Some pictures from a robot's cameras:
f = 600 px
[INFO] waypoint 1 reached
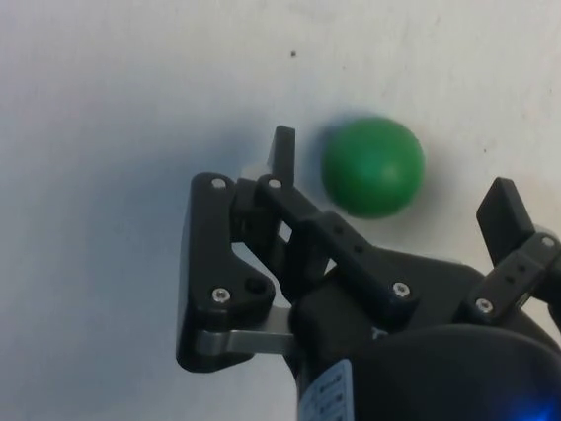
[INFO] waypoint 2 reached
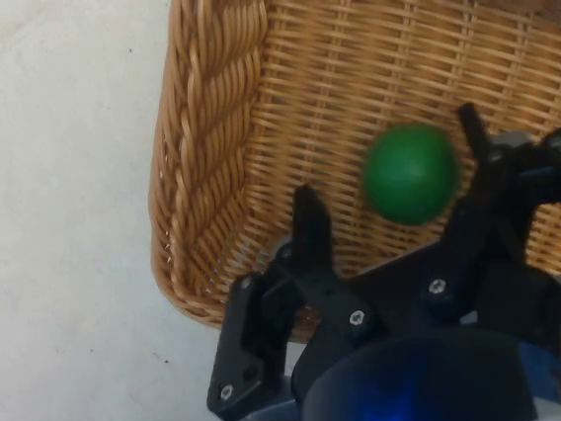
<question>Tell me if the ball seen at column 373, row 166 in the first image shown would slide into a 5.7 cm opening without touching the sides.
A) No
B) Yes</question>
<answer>B</answer>
